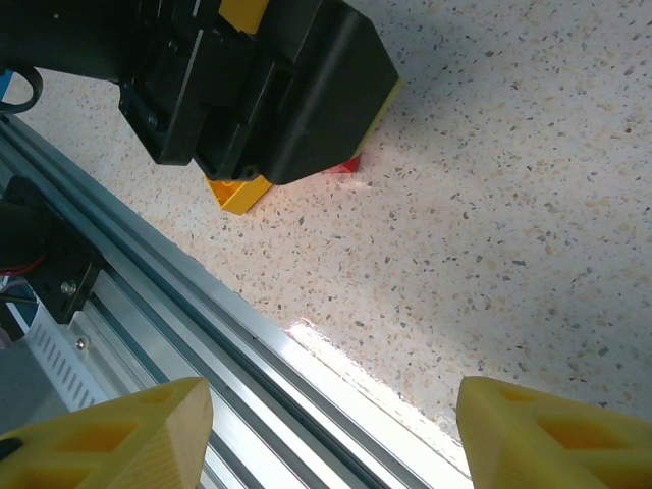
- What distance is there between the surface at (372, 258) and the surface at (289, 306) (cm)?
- 5.9 cm
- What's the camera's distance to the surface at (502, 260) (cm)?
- 18.7 cm
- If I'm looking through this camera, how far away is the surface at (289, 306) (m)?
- 0.240 m
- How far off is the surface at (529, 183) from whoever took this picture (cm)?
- 18.7 cm
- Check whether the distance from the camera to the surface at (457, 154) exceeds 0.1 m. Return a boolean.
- true
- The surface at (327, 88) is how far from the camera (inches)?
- 4.9 in
